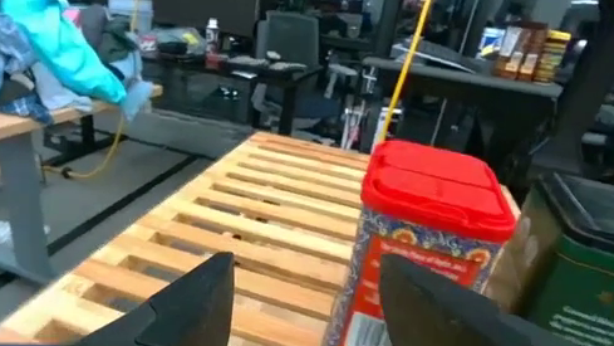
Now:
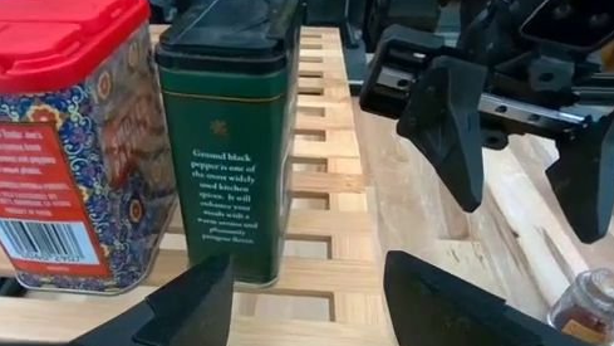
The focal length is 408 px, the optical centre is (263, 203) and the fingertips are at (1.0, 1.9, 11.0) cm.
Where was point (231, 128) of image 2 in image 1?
out of view
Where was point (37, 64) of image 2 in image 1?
[495, 223]
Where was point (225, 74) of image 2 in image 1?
out of view
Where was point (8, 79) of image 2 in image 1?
[474, 229]
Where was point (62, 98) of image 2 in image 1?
[496, 248]
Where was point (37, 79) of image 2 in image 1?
[494, 234]
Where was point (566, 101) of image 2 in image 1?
out of view
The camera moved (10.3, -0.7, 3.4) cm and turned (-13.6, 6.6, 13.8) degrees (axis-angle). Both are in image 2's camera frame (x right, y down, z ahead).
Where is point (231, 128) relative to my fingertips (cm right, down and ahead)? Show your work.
Same point in image 1: out of view, so can't triangulate
Depth by eye ≈ 10.4 cm
Right of the camera = (x − centre x) × depth / focal length = (231 − 263) × 10.4 / 408 = -0.8 cm
Down from the camera = (y − centre y) × depth / focal length = (128 − 203) × 10.4 / 408 = -1.9 cm
From the fingertips = (right, down, depth) − fingertips = (-0.8, -1.9, 10.4) − (1.0, 1.9, 11.0) = (-1.8, -3.8, -0.6) cm
Between the fingers? no
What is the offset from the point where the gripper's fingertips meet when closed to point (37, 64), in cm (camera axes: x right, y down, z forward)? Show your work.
Same point in image 1: (495, 223)
Lens distortion: small
Corrected for the turn = (495, 223) rotated by (13.6, -6.6, -13.8) degrees = (429, 78)
Shift in x = 429 − 37 = 392 px
Pixels from centre = 429 − 263 = 166 px
Depth = (focal length × move right − pixels from centre × move ahead) / shift = (408 × 10.3 − 166 × 3.4) / 392 = (4202.4 − 564.4) / 392 = 3638 / 392 = 9.3 cm
Right of the camera = (x − centre x) × depth / focal length = (37 − 263) × 9.3 / 408 = -5.2 cm
Down from the camera = (y − centre y) × depth / focal length = (64 − 203) × 9.3 / 408 = -3.2 cm
From the fingertips = (right, down, depth) − fingertips = (-5.2, -3.2, 9.3) − (1.0, 1.9, 11.0) = (-6.2, -5.1, -1.7) cm
Between the fingers? no
